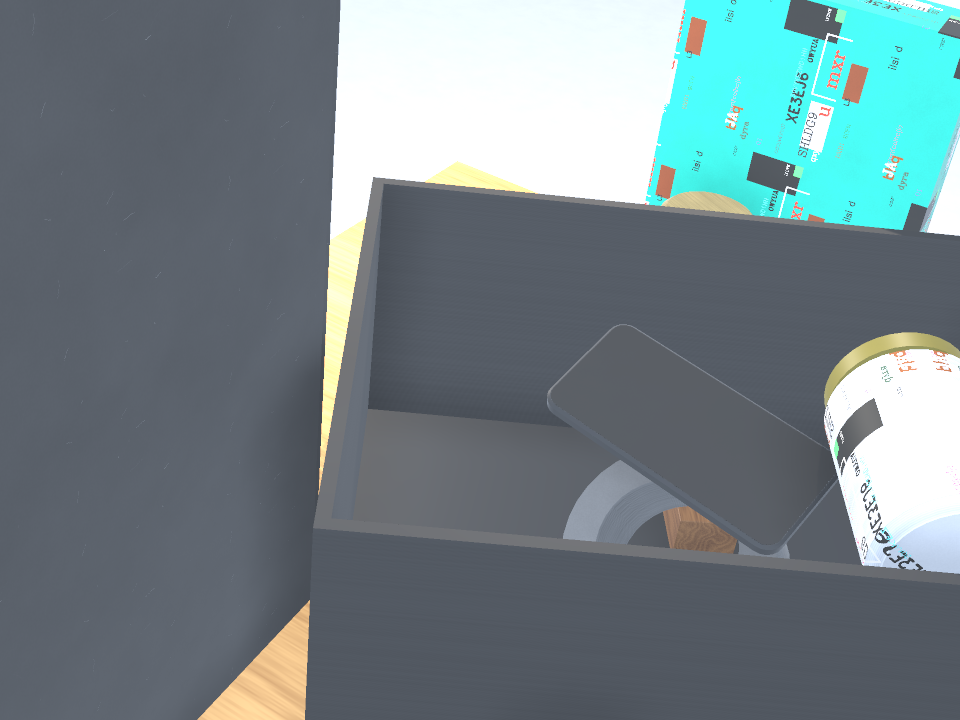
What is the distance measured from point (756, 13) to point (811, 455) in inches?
12.64

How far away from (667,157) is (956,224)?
8.073 feet

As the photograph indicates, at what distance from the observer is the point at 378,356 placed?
0.858m

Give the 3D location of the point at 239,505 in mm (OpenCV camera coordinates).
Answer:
(-112, 68, 630)

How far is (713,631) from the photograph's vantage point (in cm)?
57.9

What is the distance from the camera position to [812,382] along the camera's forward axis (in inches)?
34.03

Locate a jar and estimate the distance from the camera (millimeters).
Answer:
[899, 449], 608 millimeters

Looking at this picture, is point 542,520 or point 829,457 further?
point 542,520

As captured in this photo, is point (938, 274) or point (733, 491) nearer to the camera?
point (733, 491)

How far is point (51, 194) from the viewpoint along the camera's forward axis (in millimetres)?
434

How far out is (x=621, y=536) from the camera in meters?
0.745

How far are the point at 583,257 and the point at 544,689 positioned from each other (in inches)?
11.74

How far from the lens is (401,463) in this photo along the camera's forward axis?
2.763 feet

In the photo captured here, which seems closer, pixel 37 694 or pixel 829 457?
pixel 37 694

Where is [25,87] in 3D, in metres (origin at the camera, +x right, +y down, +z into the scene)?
(-0.137, -0.082, 0.407)

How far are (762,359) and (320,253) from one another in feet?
1.158

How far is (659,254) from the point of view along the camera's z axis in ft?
2.659

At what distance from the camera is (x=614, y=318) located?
83.8cm
